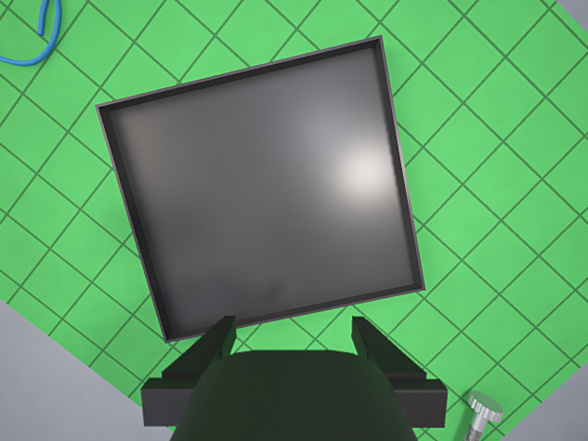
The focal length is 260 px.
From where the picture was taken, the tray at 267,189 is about 260mm away.
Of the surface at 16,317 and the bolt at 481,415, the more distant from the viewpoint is the surface at 16,317.
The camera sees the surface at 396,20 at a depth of 245mm.
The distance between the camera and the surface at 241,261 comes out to 268mm.
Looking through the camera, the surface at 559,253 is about 268mm away.
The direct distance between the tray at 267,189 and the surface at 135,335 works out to 216mm.
